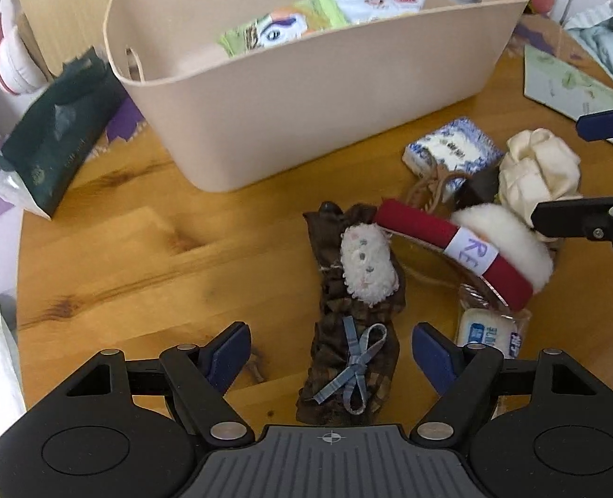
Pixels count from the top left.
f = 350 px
- Check which of point <355, 159> and point <476, 184> is farther from the camera.
- Point <355, 159>.
- Range to point <492, 196>? Report lengths in centimetres.
- 20.2 centimetres.
- From this vantage point, how far off is point <450, 369>? Report lengths in centimetres.
- 9.6 centimetres.
- Compute the depth of point <166, 185> in camera coordinates. Report lengths in centimetres.
- 25.0 centimetres.
